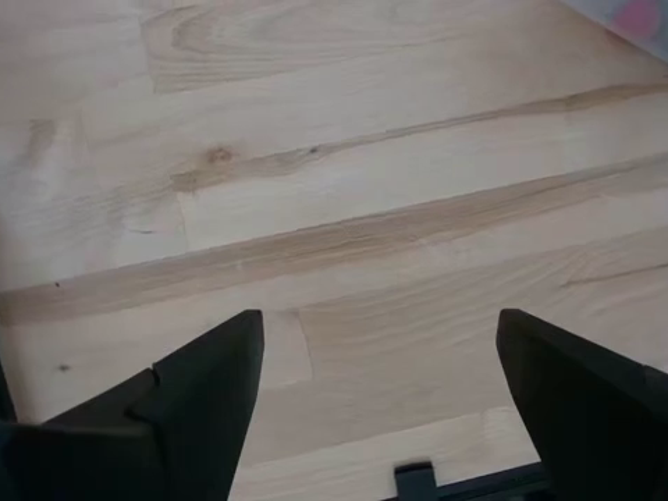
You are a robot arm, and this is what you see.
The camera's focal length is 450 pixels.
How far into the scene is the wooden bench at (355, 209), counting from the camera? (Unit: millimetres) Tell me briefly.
In camera coordinates, the wooden bench at (355, 209) has a depth of 279 millimetres.
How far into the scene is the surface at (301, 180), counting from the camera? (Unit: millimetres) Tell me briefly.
In camera coordinates, the surface at (301, 180) has a depth of 277 millimetres.
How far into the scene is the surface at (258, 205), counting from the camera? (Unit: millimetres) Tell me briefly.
In camera coordinates, the surface at (258, 205) has a depth of 277 millimetres.
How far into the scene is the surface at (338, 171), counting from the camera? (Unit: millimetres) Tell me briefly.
In camera coordinates, the surface at (338, 171) has a depth of 277 millimetres.
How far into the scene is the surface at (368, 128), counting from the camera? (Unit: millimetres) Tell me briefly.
In camera coordinates, the surface at (368, 128) has a depth of 275 millimetres.
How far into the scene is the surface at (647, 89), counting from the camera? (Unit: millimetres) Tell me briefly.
In camera coordinates, the surface at (647, 89) has a depth of 279 millimetres.
